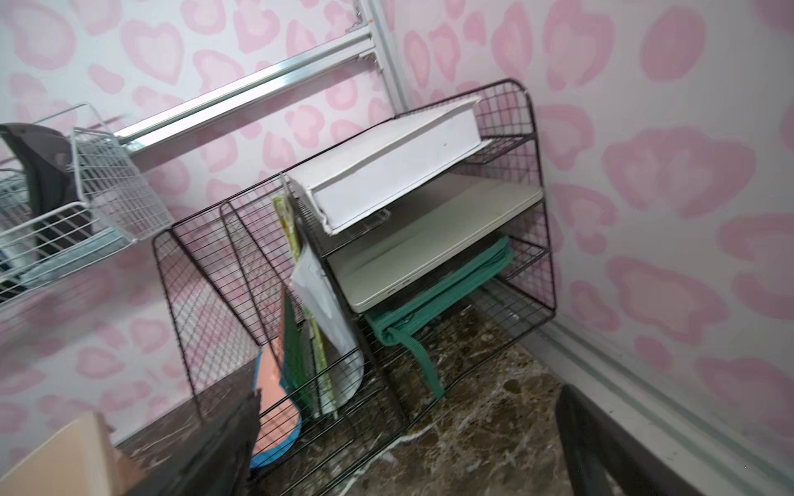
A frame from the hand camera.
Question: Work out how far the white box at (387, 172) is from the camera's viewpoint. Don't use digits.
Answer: twenty-four centimetres

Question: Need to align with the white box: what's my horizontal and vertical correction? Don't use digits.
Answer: left one centimetre; up four centimetres

